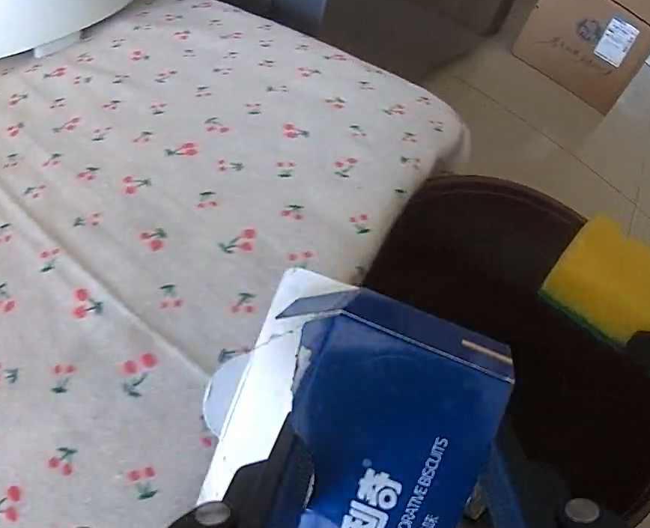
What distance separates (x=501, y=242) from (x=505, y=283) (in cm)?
4.6

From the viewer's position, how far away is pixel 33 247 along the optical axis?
0.191 metres

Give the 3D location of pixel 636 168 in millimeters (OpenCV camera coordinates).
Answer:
(757, -259, 939)

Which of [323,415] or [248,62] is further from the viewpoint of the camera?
[248,62]

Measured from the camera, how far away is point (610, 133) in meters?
1.000

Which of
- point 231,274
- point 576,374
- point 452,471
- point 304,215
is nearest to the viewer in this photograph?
point 452,471

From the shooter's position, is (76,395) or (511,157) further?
(511,157)

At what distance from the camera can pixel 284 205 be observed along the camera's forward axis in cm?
22.8

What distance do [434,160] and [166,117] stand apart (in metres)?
0.166

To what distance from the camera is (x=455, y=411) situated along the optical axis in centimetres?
9.3

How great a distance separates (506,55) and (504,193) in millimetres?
991

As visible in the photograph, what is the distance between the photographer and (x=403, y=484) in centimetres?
9.2

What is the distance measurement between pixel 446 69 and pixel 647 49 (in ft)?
1.792

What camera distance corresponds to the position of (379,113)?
0.956 ft

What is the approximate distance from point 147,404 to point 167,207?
9.8 centimetres

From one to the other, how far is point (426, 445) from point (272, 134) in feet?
0.695

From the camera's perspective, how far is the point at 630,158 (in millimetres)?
960

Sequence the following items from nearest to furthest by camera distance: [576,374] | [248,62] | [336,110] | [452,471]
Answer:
1. [452,471]
2. [336,110]
3. [248,62]
4. [576,374]

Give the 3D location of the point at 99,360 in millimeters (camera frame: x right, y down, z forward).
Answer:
(-91, 35, 165)

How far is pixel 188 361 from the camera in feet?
0.562

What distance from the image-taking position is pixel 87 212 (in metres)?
0.209

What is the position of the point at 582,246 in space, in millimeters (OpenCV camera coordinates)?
(124, -11, 199)

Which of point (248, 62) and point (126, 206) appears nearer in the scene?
point (126, 206)
